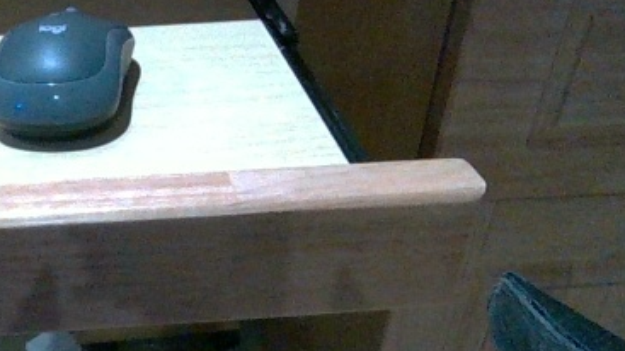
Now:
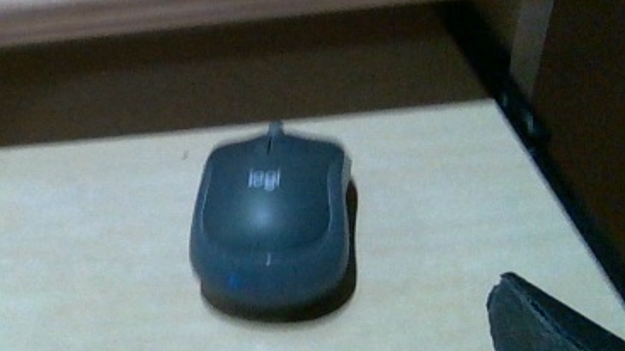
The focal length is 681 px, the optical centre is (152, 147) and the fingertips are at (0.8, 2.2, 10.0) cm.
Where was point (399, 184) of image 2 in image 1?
[174, 67]
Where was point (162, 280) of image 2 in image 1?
out of view
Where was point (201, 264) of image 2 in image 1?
out of view
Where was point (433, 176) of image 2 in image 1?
[202, 62]
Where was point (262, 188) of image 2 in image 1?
[49, 33]
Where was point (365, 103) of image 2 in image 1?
[156, 18]
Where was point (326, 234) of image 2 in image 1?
[101, 72]
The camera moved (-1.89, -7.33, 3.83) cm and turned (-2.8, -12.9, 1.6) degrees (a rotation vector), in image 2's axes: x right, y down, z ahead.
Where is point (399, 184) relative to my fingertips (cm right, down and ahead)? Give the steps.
Match in image 1: (174, 67)
Lens distortion: small
Without the rotation = (174, 67) rotated by (2.8, 12.9, -1.6) degrees = (329, 27)
Disparity in y = 27 − 184 = -157 px
Pixels from centre = 27 − 147 = -120 px
Depth = (focal length × move down − pixels from centre × move ahead) ÷ disparity = (681 × (-7.33) − (-120) × 3.83) ÷ (-157) = (-4991.73 − (-459.6)) ÷ (-157) = -4532.13 ÷ (-157) = 28.9 cm
Right of the camera = (x − centre x) × depth ÷ focal length = (399 − 152) × 28.9 ÷ 681 = 10.5 cm
Down from the camera = (y − centre y) × depth ÷ focal length = (184 − 147) × 28.9 ÷ 681 = 1.6 cm
From the fingertips = (right, down, depth) − fingertips = (10.5, 1.6, 28.9) − (0.8, 2.2, 10.0) = (9.7, -0.6, 18.9) cm
Would closing now pinch that exact spot? no
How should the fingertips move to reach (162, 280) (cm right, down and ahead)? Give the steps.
Match in image 1: out of view, so can't triangulate
Depth ≈ 26.3 cm
Right of the camera = (x − centre x) × depth ÷ focal length = (162 − 152) × 26.3 ÷ 681 = 0.4 cm
Down from the camera = (y − centre y) × depth ÷ focal length = (280 − 147) × 26.3 ÷ 681 = 5.1 cm
From the fingertips = (right, down, depth) − fingertips = (0.4, 5.1, 26.3) − (0.8, 2.2, 10.0) = (-0.4, 2.9, 16.3) cm
Would closing now pinch that exact spot? no
